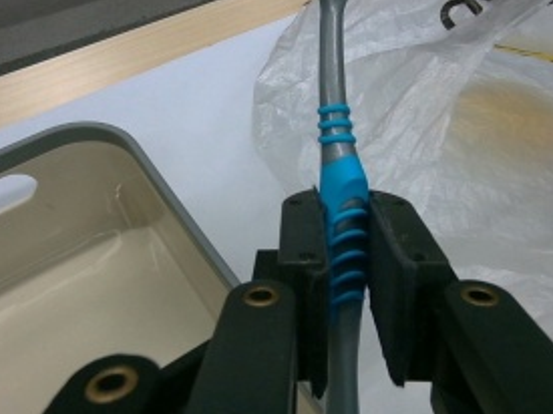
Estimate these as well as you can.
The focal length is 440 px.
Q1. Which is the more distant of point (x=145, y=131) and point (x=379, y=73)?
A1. point (x=145, y=131)

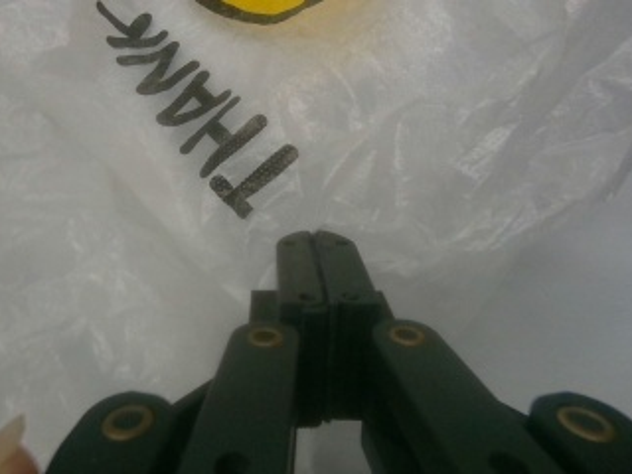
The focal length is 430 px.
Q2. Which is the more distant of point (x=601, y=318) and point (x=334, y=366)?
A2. point (x=601, y=318)

